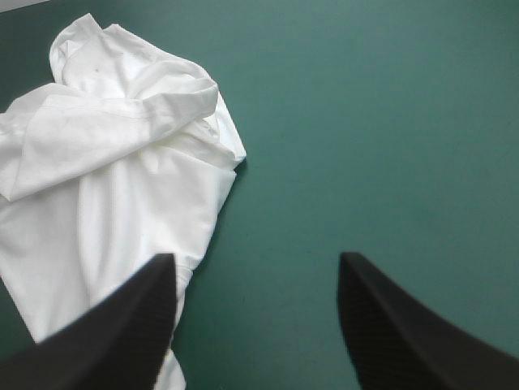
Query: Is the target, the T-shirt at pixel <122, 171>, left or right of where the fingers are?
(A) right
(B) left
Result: B
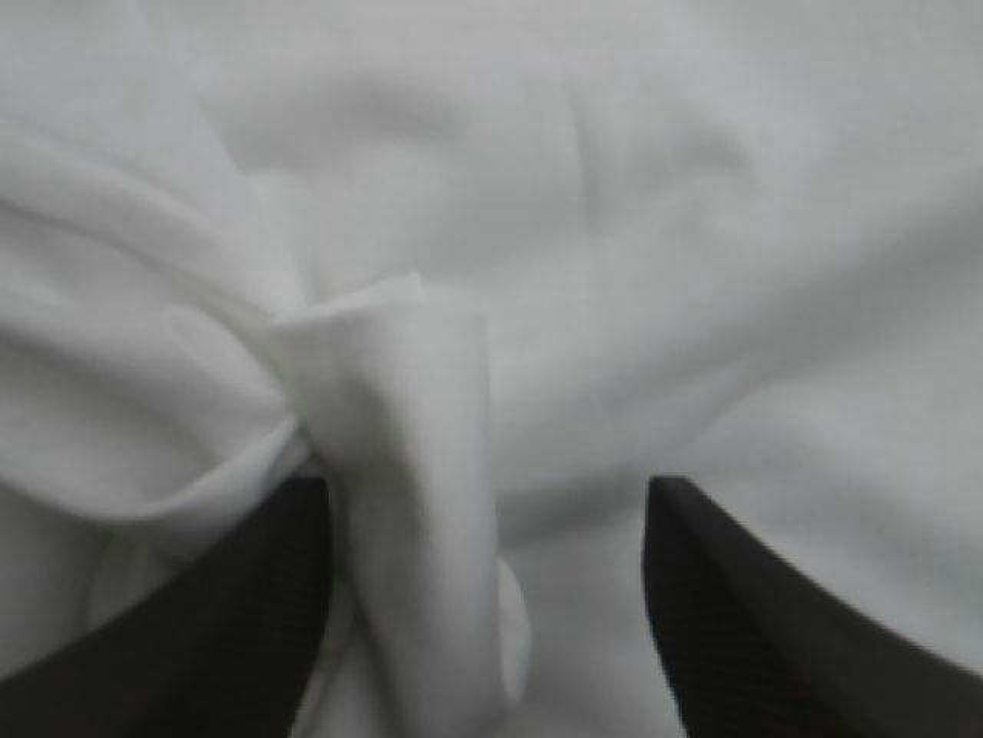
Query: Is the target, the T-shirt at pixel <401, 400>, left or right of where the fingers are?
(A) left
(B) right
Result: A
